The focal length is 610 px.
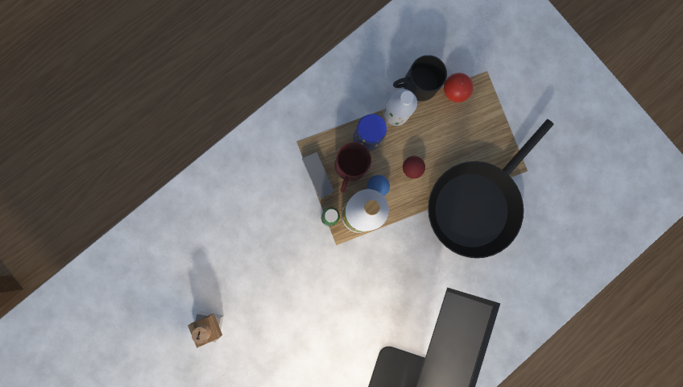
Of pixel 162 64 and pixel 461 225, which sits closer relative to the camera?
pixel 461 225

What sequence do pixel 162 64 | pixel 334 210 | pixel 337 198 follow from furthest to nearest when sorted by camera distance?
pixel 162 64 > pixel 337 198 > pixel 334 210

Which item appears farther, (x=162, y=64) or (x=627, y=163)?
(x=162, y=64)

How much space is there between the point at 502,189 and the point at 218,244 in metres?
0.725

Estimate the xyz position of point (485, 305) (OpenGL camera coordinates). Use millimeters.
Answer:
(256, -198, -1078)

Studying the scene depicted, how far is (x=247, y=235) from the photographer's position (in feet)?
4.923

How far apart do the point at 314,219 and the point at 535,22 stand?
0.776 metres

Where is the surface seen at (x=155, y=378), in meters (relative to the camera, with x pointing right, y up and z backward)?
(-0.449, -0.445, -1.459)

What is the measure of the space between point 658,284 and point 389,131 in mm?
1620

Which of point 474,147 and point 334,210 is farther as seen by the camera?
point 474,147

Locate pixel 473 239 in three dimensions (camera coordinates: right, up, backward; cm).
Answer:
(33.4, -11.7, -152.8)

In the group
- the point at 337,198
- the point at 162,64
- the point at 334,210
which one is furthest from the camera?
the point at 162,64

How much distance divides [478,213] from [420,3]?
0.563m

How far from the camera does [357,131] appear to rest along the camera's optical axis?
1.421 m

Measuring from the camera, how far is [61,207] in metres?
2.391

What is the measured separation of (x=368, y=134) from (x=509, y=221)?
435mm

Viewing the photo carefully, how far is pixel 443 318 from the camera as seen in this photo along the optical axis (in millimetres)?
1327

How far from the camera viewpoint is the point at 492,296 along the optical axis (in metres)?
1.523

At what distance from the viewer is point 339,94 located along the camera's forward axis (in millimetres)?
1544

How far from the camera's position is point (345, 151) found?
1527mm

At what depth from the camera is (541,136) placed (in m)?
1.497

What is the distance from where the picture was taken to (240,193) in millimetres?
1508

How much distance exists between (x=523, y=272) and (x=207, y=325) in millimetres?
788
